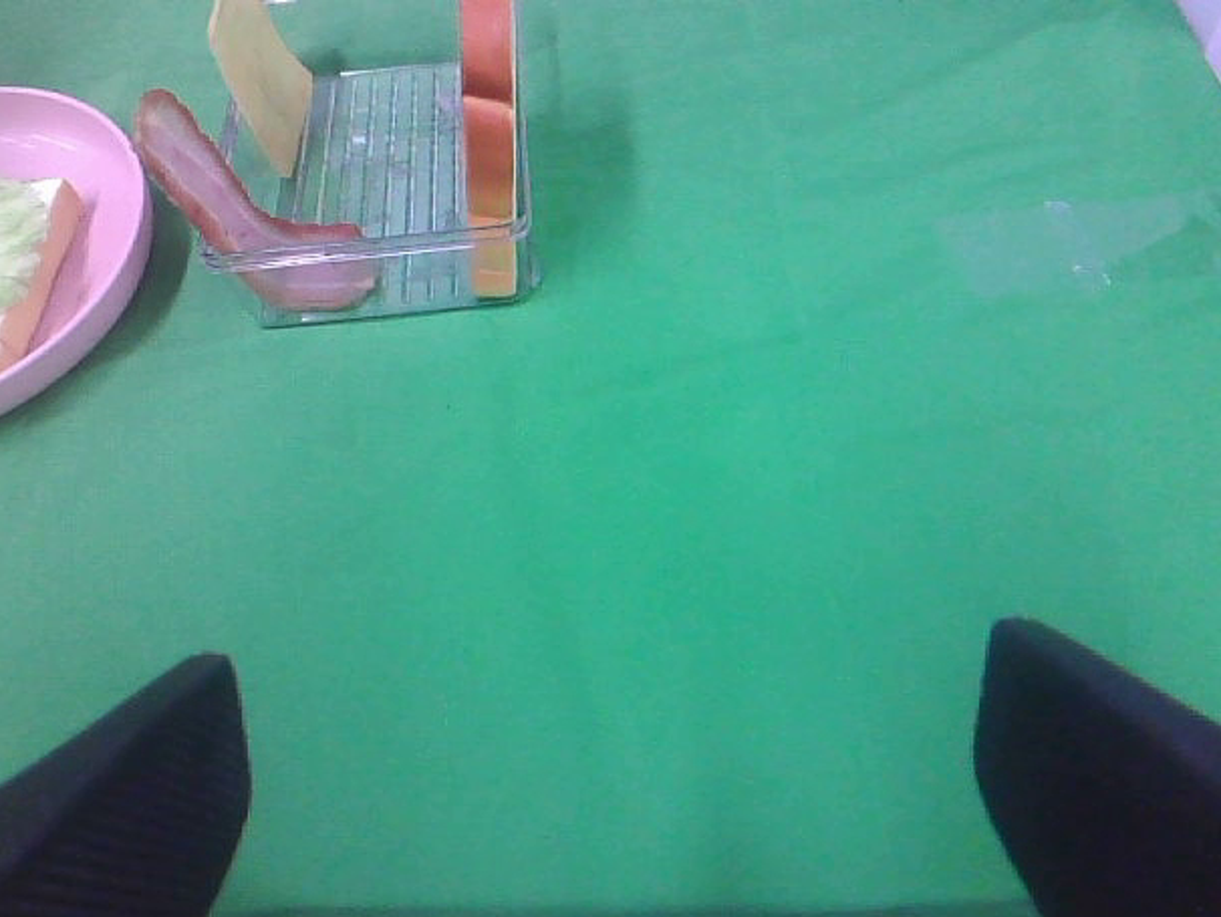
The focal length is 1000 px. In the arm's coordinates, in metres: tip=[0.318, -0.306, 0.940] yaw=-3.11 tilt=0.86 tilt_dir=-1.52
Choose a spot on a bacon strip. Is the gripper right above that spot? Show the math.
Bacon strip: pixel (182, 160)
Where the gripper would land: (584, 879)
Offset right in the picture ≈ -0.154 m
Offset up in the picture ≈ 0.251 m
Picture right, in the arm's axes = (cos(yaw), sin(yaw)) = (cos(-3.11), sin(-3.11)) = (-1.000, -0.032)
Picture up, in the arm's axes = (-sin(yaw), cos(yaw)) = (0.032, -1.000)
Move = offset right · picture right + offset up · picture up = -0.154 · (-1.000, -0.032) + 0.251 · (0.032, -1.000) = (0.162, -0.246) m
Goal = tip + move = (0.318, -0.306) + (0.162, -0.246) = (0.480, -0.552) m
Length of the move = √(0.162² + (-0.246)²) = 0.295 m
Lined up (within 0.02 m)? 0.295 ≥ 0.02, so no
